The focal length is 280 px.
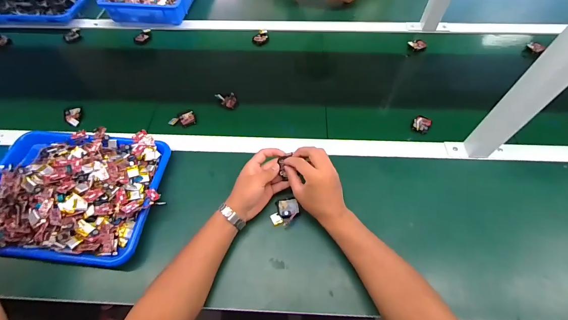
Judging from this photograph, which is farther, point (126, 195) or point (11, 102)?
point (11, 102)

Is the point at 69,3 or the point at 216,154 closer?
the point at 216,154

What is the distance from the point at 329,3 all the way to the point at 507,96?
643 mm

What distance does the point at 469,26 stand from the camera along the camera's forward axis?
2.518ft

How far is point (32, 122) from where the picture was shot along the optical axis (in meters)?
0.744

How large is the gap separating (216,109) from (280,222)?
31.1 centimetres

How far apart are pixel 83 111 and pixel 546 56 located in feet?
2.874

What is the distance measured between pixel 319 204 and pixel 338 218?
0.127 feet

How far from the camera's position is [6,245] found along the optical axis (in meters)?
0.464

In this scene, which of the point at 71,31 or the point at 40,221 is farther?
the point at 71,31

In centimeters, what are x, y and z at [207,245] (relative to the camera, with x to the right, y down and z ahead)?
(-12.2, 13.7, 45.0)

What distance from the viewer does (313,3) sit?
917 mm

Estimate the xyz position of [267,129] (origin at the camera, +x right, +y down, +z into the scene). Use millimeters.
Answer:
(-39, -71, 649)

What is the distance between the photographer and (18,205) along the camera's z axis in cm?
47.7

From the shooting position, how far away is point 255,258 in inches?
18.96

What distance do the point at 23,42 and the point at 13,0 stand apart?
0.166 metres

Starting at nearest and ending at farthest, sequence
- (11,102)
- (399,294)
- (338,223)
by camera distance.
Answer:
(399,294), (338,223), (11,102)

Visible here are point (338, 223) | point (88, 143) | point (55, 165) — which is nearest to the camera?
point (338, 223)

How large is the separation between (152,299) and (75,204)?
0.719 ft

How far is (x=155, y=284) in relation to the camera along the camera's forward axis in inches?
16.36

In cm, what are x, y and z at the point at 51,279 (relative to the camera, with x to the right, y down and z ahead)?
(-45.5, 23.4, 54.9)

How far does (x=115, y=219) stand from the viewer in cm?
49.5

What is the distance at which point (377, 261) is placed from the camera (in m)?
0.415
